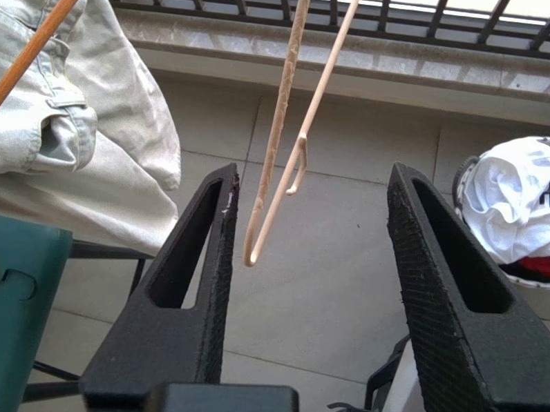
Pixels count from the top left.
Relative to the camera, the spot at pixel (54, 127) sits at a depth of 0.48 m.
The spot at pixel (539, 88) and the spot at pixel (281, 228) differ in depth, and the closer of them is the spot at pixel (539, 88).
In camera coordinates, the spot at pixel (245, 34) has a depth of 1.25 m.
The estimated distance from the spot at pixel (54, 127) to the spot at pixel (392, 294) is 1.09 m.
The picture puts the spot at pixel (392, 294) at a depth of 1.33 m.
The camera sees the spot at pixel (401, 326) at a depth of 1.32 m.
